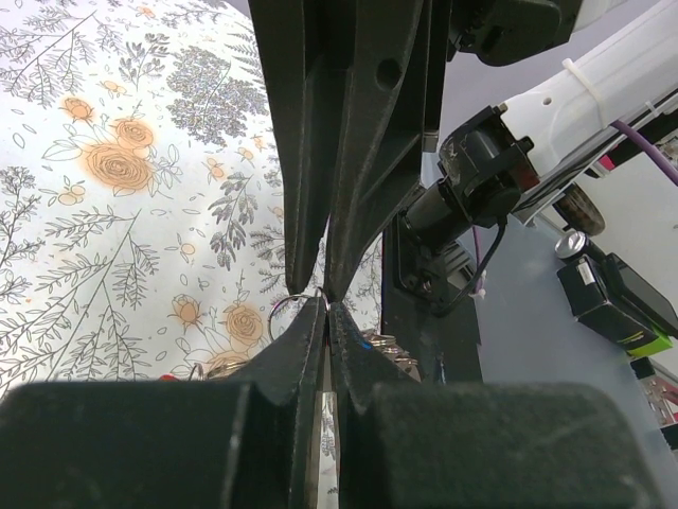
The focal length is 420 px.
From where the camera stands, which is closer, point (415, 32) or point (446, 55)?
point (415, 32)

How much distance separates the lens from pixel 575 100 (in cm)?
34.1

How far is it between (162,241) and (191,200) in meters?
0.047

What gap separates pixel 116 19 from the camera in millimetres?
383

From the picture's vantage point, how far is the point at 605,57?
0.331m

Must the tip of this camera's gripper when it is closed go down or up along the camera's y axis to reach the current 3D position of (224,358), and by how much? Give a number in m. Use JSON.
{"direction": "down", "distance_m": 0.043}

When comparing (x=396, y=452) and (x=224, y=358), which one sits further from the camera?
(x=224, y=358)

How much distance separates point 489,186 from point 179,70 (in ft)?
1.026

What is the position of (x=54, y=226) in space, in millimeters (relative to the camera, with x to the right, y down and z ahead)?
(-160, -18, 238)

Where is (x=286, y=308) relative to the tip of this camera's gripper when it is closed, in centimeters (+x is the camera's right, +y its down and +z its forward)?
(-3.1, 1.8, 15.5)

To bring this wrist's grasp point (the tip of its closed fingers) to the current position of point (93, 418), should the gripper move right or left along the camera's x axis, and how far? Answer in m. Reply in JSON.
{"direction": "left", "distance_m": 0.017}

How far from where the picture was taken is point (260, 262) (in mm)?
315

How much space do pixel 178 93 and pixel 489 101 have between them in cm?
49.2

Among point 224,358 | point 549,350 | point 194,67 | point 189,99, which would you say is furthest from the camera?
point 549,350

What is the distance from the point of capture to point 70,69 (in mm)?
314

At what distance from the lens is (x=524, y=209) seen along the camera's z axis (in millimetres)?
736

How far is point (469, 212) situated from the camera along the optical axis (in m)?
0.406

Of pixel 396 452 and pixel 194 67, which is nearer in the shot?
pixel 396 452

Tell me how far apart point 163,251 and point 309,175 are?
161 millimetres

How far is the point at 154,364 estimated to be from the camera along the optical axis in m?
0.227

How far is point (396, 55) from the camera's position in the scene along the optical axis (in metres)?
0.131

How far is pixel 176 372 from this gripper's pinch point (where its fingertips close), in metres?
0.126

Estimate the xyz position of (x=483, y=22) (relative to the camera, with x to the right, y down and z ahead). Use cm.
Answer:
(7.9, -12.2, 21.4)

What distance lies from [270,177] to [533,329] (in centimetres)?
37.6

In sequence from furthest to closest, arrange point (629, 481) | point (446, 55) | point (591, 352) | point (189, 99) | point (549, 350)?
point (591, 352), point (549, 350), point (189, 99), point (446, 55), point (629, 481)

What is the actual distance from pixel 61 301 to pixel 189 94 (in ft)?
0.787

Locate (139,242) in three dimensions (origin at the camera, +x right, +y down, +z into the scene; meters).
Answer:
(-0.122, -0.010, 0.264)
